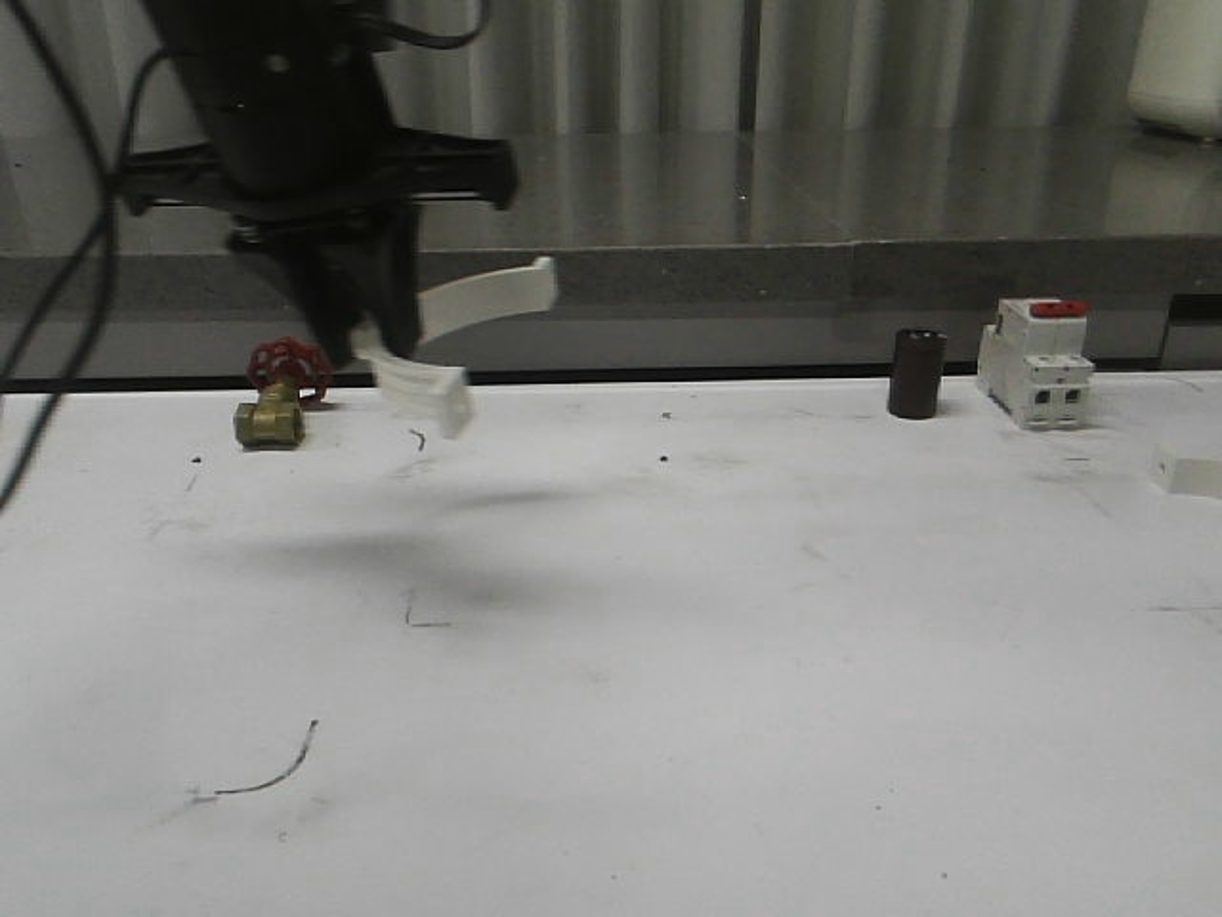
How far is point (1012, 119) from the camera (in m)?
1.253
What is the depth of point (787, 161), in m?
1.249
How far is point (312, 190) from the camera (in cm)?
33.7
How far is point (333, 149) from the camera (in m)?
0.333
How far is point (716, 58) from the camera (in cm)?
117.6
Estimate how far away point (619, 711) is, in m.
0.352
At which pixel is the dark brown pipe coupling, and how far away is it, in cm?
(919, 354), 57.4 cm
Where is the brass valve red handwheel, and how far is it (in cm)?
(289, 375), 59.8 cm
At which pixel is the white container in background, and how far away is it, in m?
(1175, 73), 1.016 m
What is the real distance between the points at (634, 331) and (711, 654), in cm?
32.2
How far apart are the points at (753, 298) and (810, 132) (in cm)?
75.3
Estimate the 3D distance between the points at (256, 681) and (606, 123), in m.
1.060
